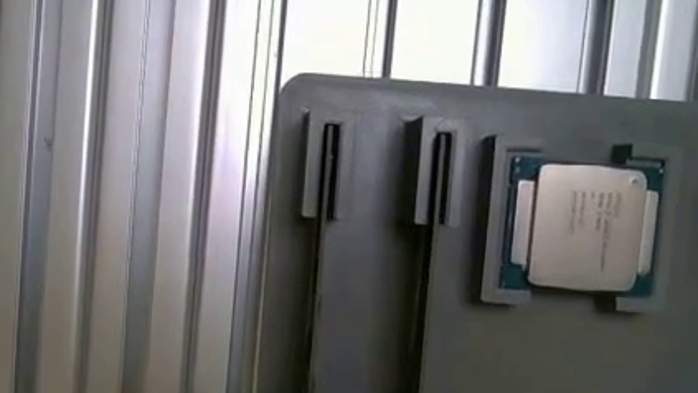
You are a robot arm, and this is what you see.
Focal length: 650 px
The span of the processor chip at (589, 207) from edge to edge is 0.038 metres.
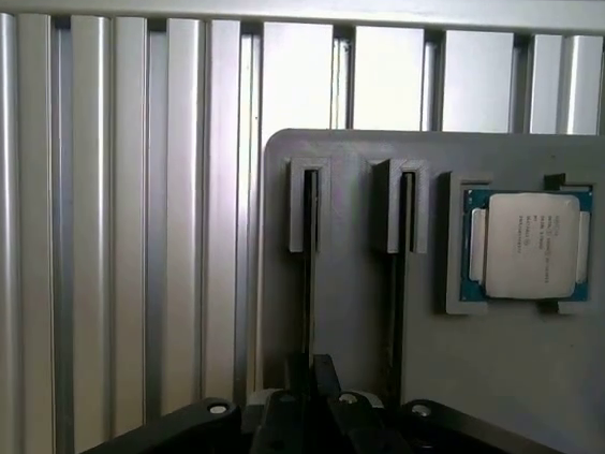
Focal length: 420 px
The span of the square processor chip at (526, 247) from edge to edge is 0.051 metres.
